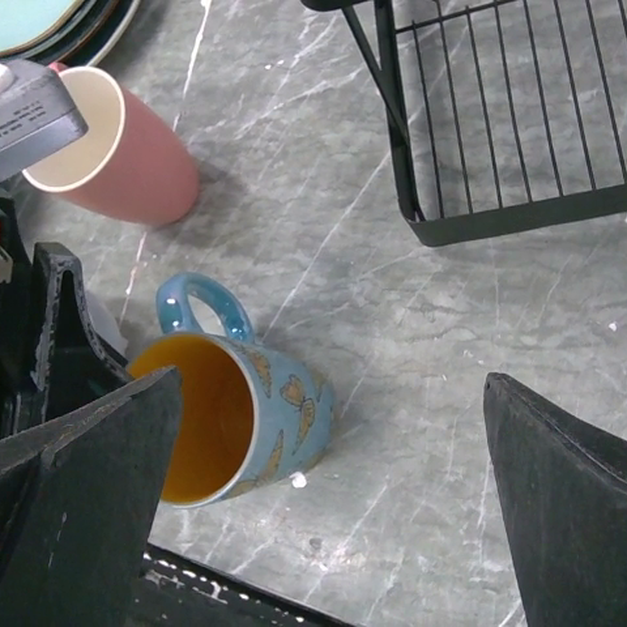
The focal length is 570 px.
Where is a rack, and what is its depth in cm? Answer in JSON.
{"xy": [600, 107], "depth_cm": 35.2}
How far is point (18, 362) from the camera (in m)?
0.21
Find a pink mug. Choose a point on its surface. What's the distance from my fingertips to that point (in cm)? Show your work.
Where the fingertips would meet: pixel (329, 382), depth ≈ 14.9 cm
Pink mug: pixel (123, 173), depth ≈ 34.7 cm
Forward = object depth - fingertip depth = 34.7 - 14.9 = 19.8 cm
Right of the fingertips ≈ -13.4 cm
Down from the fingertips ≈ -10.3 cm
Total distance = sqrt(forward^2 + right^2 + down^2) = sqrt(19.8^2 + (-13.4)^2 + (-10.3)^2) = 26.0 cm
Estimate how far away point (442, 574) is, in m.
0.34
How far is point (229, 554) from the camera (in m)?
0.38
